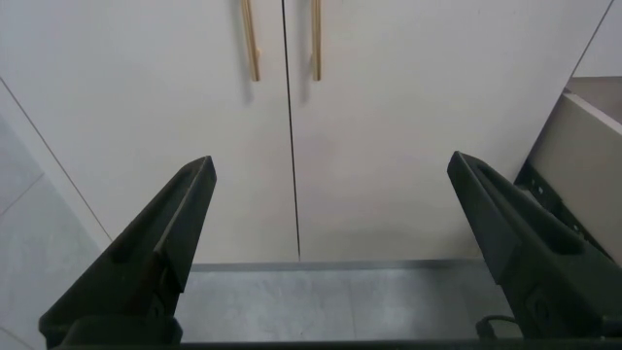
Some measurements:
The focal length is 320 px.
| closer to camera (the point at (101,49) vs the point at (464,264)) | point at (101,49) |
| estimated depth of the point at (411,87) (centimeters) | 40.6 |
| depth reading for the point at (391,318) (centimeters) | 67.5 |
| the point at (210,34) camera range (centimeters) | 35.6 |
| distance from camera to the point at (372,167) (centimeters) | 49.3 |
| the point at (300,190) → the point at (372,167) length (centimeters) | 12.1 |
| the point at (300,190) depth from viewpoint (centimeters) | 51.8 |
| line length the point at (210,34) to the point at (391,318) (centimeters) | 63.3 |
